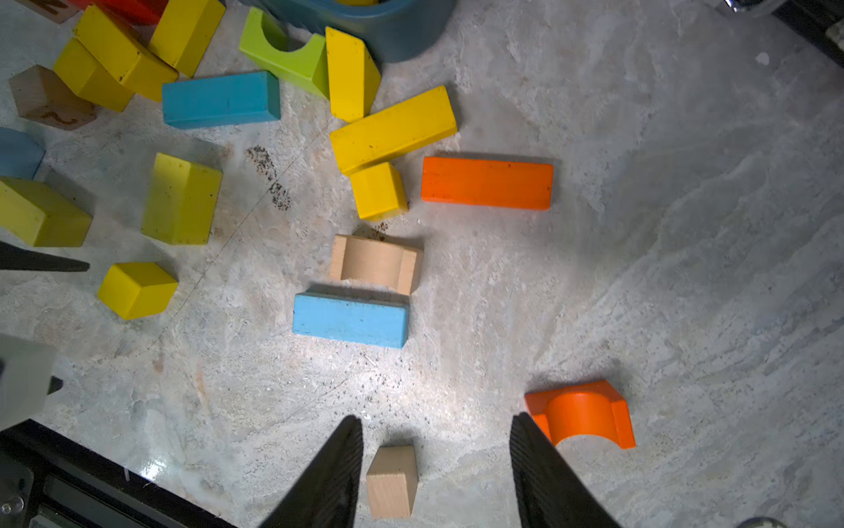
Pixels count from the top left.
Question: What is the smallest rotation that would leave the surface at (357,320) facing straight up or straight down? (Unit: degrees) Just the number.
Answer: 2

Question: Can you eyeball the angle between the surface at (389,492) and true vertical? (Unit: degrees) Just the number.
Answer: 89

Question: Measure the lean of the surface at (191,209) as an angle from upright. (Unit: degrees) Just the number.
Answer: 4

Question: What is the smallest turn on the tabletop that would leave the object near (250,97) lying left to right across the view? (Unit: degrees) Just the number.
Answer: 2

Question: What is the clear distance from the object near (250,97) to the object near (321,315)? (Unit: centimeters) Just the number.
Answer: 13

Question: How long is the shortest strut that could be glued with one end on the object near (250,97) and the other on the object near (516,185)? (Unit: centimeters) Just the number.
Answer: 12

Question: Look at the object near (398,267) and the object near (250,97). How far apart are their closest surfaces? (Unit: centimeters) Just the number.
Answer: 10

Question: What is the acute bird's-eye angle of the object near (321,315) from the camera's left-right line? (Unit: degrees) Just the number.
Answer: 6

